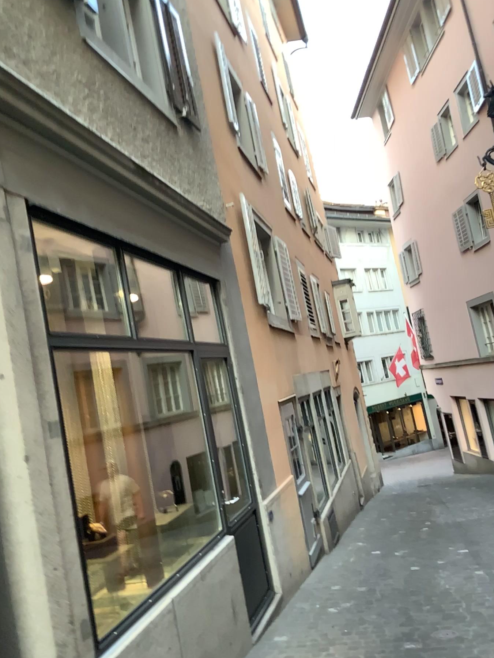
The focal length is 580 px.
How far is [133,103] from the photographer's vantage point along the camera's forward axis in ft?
14.5

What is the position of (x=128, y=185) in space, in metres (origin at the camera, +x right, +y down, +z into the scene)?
(-0.82, -0.99, 4.04)

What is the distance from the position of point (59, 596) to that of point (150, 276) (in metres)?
2.59

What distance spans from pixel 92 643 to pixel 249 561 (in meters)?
2.26

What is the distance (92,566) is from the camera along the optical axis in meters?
2.86

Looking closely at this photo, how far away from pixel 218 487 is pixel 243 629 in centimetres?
106

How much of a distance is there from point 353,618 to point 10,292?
369cm

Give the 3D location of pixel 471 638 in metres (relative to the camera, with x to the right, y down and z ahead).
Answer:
(1.53, 2.10, 3.98)

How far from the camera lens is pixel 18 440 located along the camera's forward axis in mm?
2519

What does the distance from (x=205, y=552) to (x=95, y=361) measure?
1581 millimetres

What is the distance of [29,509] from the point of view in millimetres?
2481

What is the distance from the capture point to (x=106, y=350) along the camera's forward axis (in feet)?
10.9

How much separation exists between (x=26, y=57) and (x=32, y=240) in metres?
1.07

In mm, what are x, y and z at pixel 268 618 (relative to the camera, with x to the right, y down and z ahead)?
(178, 2435, 4913)

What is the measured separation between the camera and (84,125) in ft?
11.5

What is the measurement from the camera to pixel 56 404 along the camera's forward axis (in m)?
2.78

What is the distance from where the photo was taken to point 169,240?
4653 millimetres

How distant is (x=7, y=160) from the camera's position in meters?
2.80
